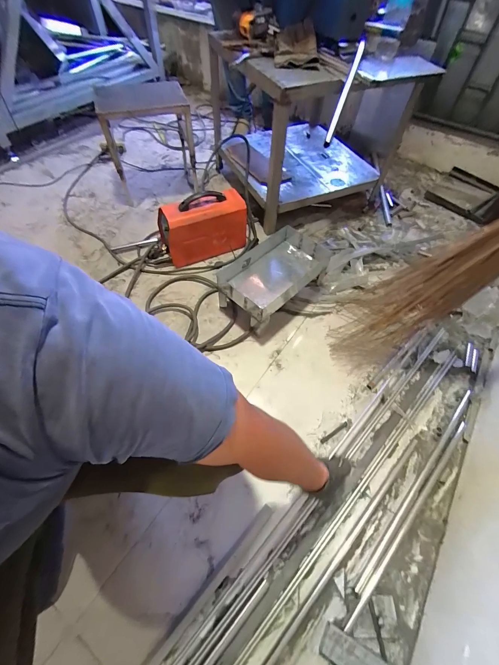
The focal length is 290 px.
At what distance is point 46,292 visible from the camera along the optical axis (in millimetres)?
193

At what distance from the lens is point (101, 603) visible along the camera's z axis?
63.7 centimetres

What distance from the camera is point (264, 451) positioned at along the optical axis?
1.423ft

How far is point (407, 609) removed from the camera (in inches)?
25.18

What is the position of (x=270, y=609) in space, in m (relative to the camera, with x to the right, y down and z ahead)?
(0.045, 0.600, 0.634)

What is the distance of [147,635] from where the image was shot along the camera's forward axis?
24.12 inches

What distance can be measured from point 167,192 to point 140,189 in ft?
0.437

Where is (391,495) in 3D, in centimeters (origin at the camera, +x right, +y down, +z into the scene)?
(37.3, 43.0, 77.1)

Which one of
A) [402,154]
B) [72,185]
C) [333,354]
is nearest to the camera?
[333,354]

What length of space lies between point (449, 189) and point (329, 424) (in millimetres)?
1447

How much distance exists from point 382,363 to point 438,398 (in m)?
0.190

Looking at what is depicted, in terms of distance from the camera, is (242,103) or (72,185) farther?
(242,103)

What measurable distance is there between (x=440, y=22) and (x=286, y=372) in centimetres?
158.8

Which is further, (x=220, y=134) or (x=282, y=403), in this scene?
(x=220, y=134)

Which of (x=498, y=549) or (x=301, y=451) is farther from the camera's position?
(x=498, y=549)

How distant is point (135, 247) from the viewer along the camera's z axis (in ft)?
4.034

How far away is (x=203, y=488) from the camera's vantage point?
0.508 m

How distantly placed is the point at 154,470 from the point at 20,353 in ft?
1.326

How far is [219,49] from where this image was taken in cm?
105.7

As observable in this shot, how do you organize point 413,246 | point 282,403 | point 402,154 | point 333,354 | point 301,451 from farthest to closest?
1. point 402,154
2. point 413,246
3. point 333,354
4. point 282,403
5. point 301,451

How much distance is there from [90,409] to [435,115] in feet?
6.781

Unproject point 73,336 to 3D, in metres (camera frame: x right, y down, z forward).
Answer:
(-0.117, 0.003, 0.195)

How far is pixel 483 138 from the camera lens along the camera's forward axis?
1.417 m
